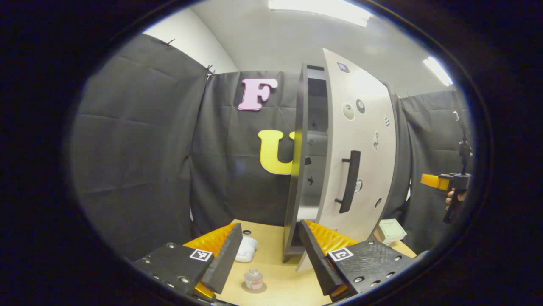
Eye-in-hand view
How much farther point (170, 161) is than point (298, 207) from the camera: 28.4 cm.
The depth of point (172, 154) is 73.4 cm.
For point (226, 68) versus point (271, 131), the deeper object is point (226, 68).
